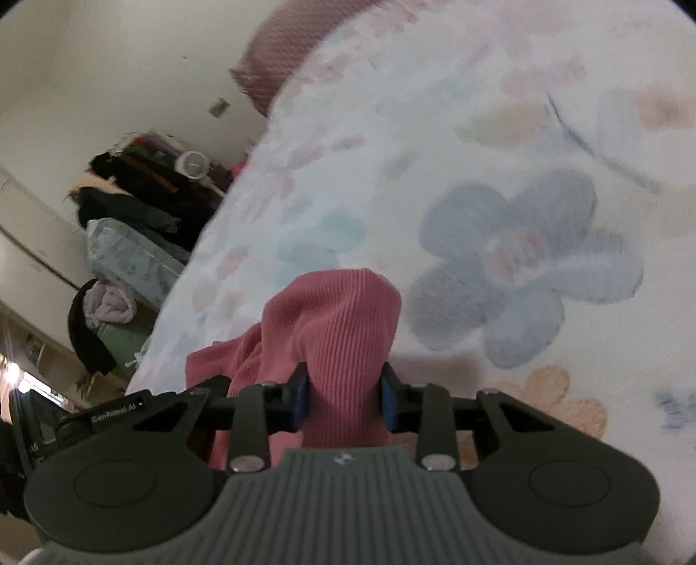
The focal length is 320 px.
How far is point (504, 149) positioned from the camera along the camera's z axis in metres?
0.24

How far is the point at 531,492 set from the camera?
43 millimetres

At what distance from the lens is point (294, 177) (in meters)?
0.65

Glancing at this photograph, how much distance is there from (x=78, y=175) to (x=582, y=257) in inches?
118.14

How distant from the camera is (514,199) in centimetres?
21.4

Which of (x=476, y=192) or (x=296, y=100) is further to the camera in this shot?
(x=296, y=100)

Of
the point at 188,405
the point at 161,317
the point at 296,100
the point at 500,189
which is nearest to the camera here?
the point at 188,405

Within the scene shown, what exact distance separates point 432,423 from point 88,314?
2.13 meters

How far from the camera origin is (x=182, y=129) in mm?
2130

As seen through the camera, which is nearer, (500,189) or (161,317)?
(500,189)

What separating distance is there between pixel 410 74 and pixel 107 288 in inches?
75.69

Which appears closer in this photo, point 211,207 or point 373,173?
point 373,173

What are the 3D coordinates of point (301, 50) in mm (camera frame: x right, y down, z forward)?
(-224, -1272, 1351)

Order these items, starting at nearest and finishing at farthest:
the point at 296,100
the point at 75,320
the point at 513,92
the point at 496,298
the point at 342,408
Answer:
the point at 342,408 < the point at 496,298 < the point at 513,92 < the point at 296,100 < the point at 75,320

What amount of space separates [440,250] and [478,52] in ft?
1.34

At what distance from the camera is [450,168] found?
0.29 meters

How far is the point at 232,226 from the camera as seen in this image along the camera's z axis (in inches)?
31.09

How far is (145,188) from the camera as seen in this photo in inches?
72.42

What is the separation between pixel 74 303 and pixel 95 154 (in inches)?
54.48

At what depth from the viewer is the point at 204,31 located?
4.836ft

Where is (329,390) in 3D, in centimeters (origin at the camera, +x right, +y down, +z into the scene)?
(-0.5, 3.6, 11.6)

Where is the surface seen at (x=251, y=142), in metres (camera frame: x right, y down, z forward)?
(-0.700, -1.140, 2.217)

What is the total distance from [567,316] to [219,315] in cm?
48.7
